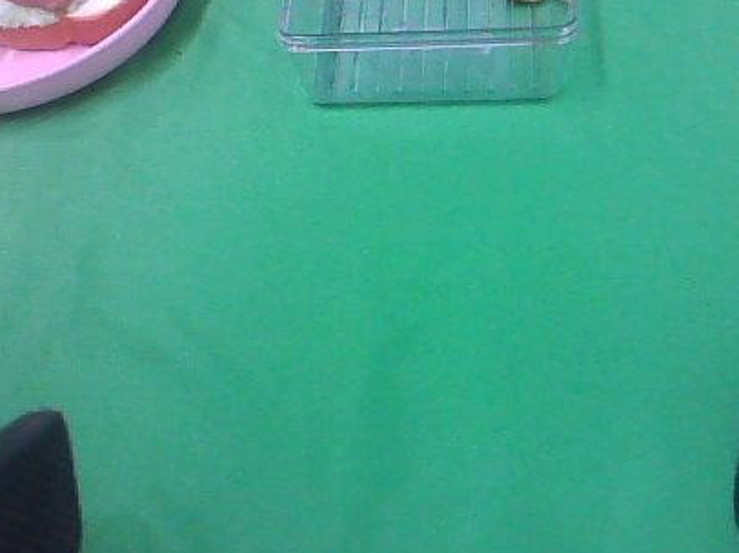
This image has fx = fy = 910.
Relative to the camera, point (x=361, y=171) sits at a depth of 406 millimeters.
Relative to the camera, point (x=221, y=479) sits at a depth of 339 millimeters.
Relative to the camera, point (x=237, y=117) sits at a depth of 431 millimeters.
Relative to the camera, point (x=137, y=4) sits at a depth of 452 millimeters.
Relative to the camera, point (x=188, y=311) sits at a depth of 378 millimeters.
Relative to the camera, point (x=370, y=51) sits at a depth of 396 millimeters.
